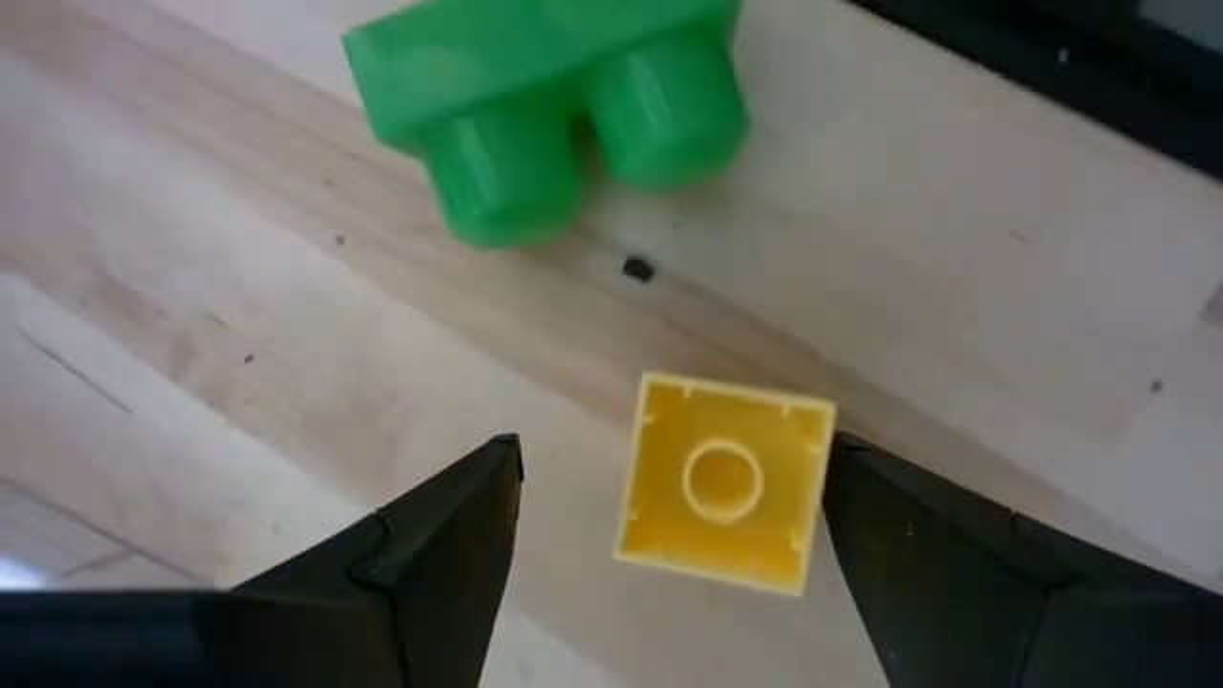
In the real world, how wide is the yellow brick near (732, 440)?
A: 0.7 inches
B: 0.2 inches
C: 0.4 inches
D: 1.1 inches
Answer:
D: 1.1 inches
